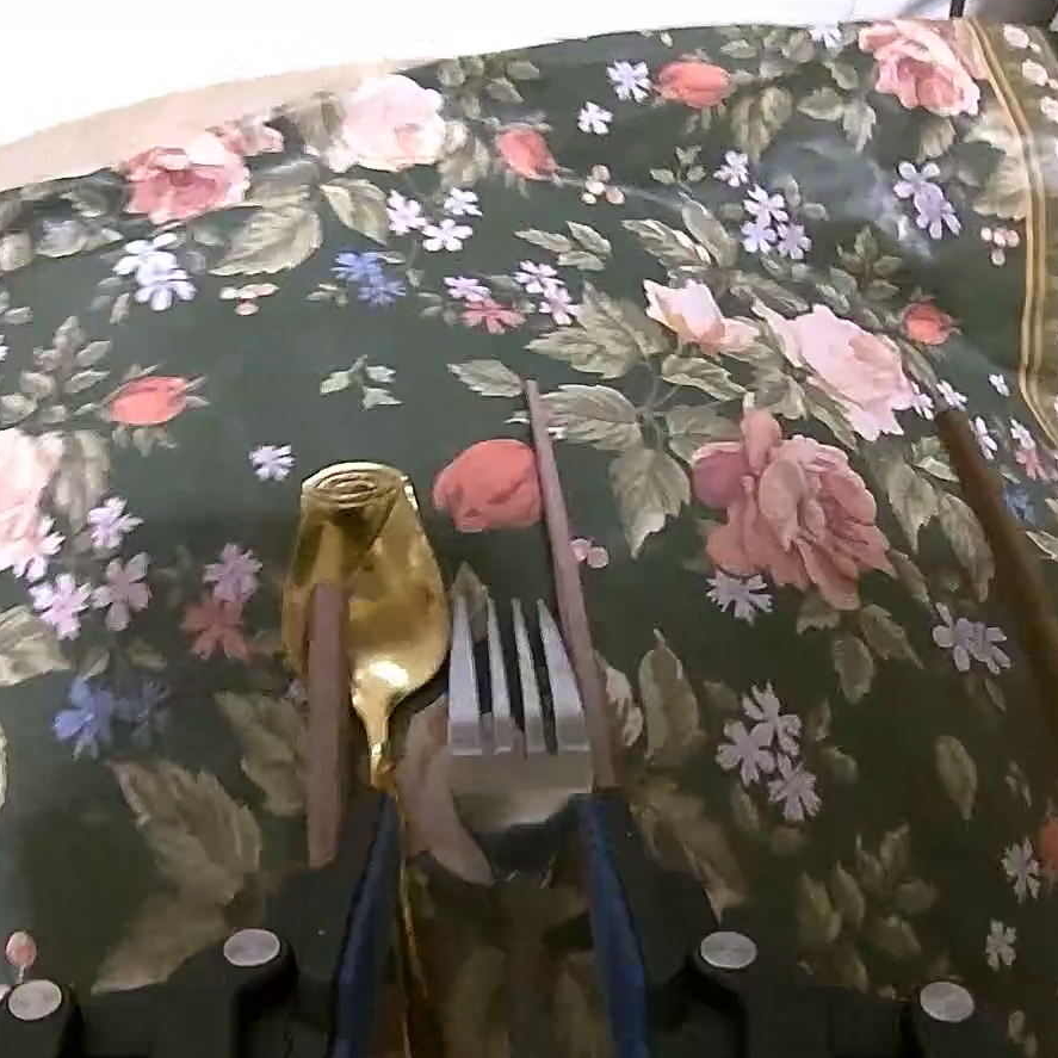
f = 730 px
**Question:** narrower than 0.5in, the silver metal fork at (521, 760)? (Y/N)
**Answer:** N.

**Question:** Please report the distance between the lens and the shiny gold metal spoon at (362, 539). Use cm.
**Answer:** Approximately 14.2cm.

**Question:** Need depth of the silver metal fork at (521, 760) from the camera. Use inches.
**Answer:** Approximately 5.4in.

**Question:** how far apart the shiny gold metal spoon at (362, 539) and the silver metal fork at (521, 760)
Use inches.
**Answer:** Approximately 2.1in.

